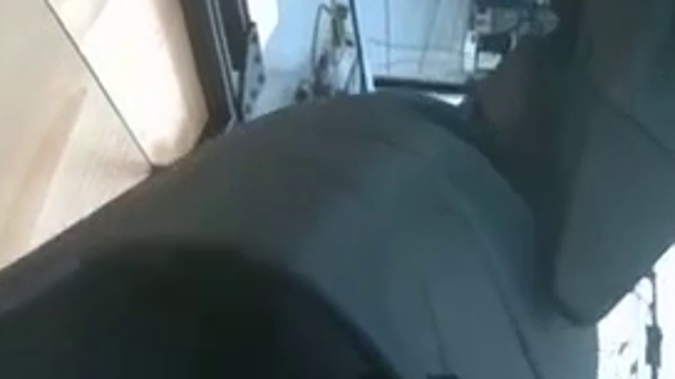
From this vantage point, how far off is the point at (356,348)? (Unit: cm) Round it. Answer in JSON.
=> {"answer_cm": 10}
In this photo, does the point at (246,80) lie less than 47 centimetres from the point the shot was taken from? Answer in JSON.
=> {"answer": false}
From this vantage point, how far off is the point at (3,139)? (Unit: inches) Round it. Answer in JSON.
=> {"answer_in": 13}
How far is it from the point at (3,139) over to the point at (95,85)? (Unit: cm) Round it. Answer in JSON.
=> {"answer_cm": 8}
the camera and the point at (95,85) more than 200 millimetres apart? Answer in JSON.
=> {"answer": true}
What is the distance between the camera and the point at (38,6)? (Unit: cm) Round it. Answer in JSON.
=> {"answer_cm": 34}
